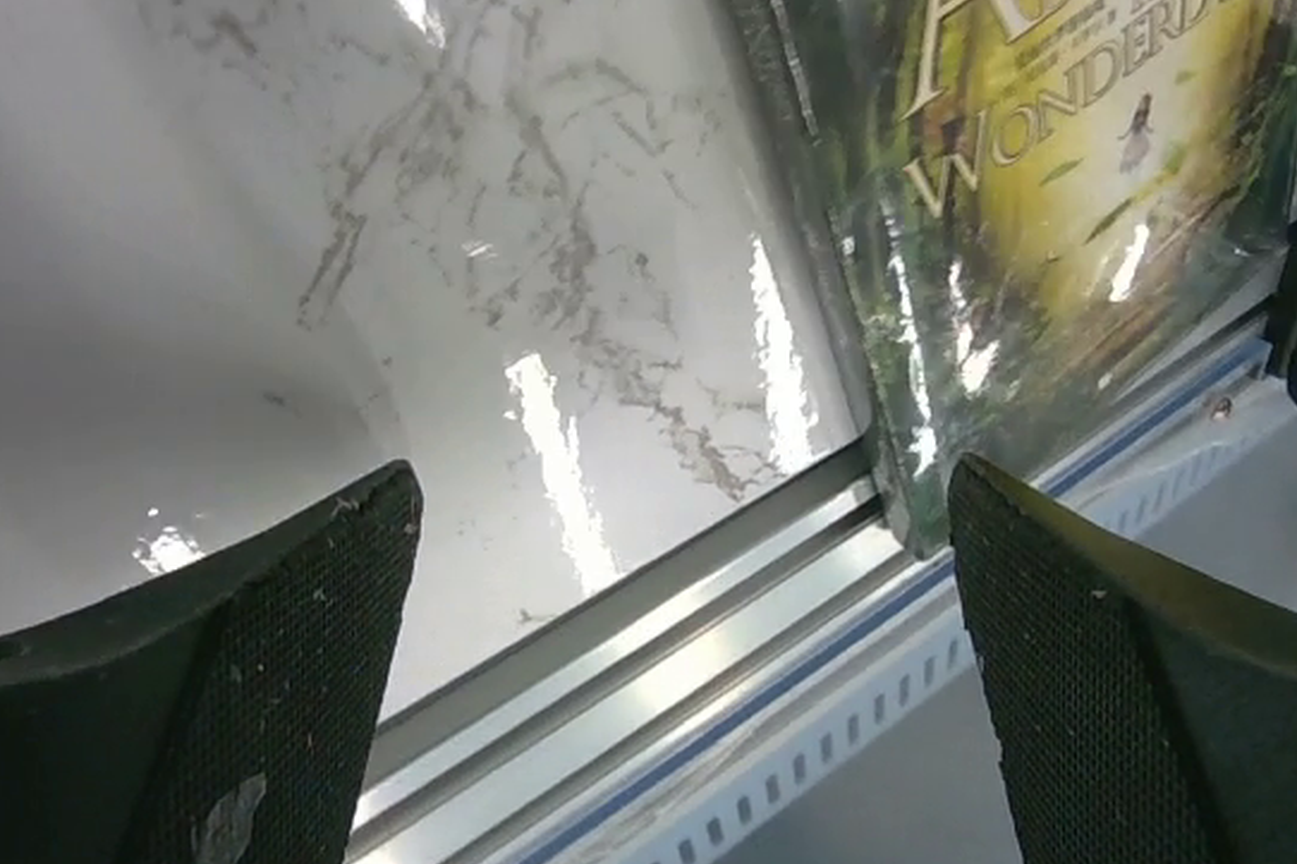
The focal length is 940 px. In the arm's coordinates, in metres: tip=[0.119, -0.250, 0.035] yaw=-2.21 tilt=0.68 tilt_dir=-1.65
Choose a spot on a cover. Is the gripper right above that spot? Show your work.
Cover: pixel (1027, 5)
Going straight down, the gripper lands at: (580, 388)
Offset right in the picture: about 0.083 m
Offset up in the picture: about 0.062 m
Picture right, in the arm's axes = (cos(yaw), sin(yaw)) = (cos(-2.21), sin(-2.21)) = (-0.597, -0.803)
Picture up, in the arm's axes = (-sin(yaw), cos(yaw)) = (0.803, -0.597)
Move = offset right * picture right + offset up * picture up = 0.083 * (-0.597, -0.803) + 0.062 * (0.803, -0.597) = (0.000, -0.104) m
New position = tip + move = (0.119, -0.250) + (0.000, -0.104) = (0.119, -0.354) m
Distance to move = sqrt(0.000^2 + (-0.104)^2) = 0.104 m
Lined up (within 0.02 m)? 0.104 >= 0.02, so no
